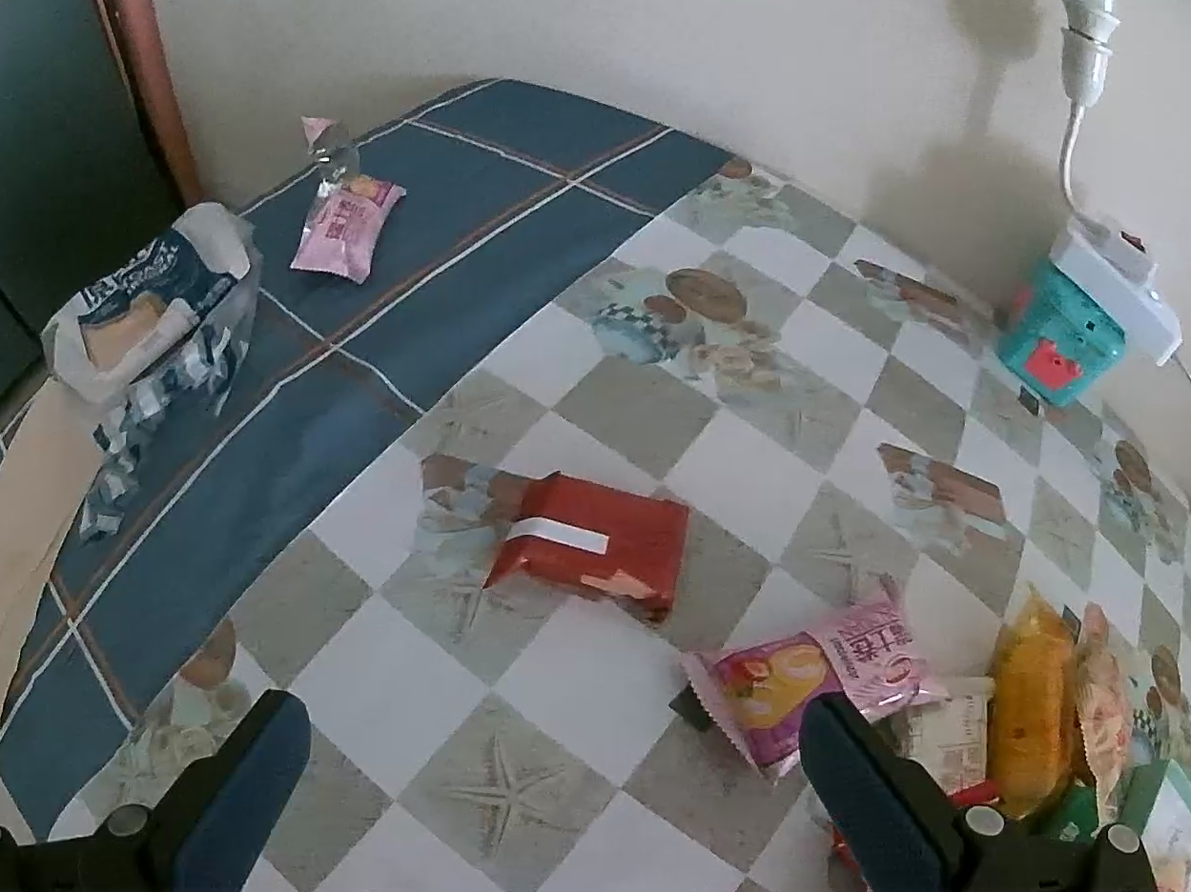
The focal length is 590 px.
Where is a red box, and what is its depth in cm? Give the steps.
Pixel: (597, 547)
Endpoints: (512, 527), (681, 562)
Span in the image = sqrt((681 - 512)^2 + (562 - 527)^2) = 173 px
True span: about 7.0 cm
Depth = focal length * true span / span in the image = 590 * 7.0 / 173 = 23.9 cm
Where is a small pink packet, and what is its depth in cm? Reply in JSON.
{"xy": [349, 223], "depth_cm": 31.4}
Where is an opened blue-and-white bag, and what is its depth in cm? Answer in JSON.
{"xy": [158, 314], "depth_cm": 28.0}
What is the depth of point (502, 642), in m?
0.242
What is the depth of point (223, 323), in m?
0.270
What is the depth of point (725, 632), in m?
0.245
